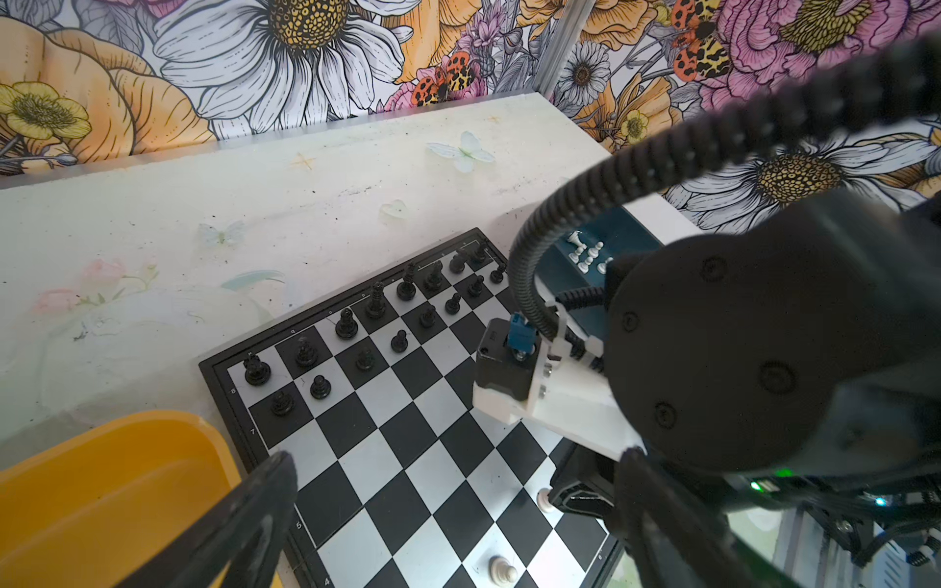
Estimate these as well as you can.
<question>If the yellow tray near (x=99, y=501) were pushed sideways toward the image's middle, would it go left or right?</question>
<answer>right</answer>
<question>Suppose a robot must pull the yellow tray near (x=99, y=501), not push it, so it lines up with the image centre. Which side of the yellow tray near (x=99, y=501) should the gripper hold, right or left?</question>
<answer>right</answer>
